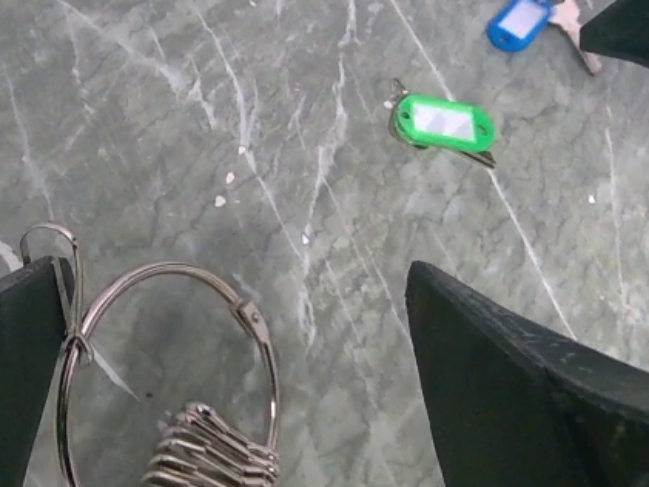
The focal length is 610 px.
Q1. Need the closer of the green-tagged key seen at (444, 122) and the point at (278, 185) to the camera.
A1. the point at (278, 185)

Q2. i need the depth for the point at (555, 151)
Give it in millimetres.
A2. 298 millimetres

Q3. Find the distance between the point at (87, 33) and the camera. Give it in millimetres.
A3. 223 millimetres

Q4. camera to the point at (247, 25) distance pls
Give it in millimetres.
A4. 253 millimetres

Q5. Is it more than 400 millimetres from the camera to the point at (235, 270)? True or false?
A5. false

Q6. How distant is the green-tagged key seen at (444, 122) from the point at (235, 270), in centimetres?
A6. 12.0 centimetres

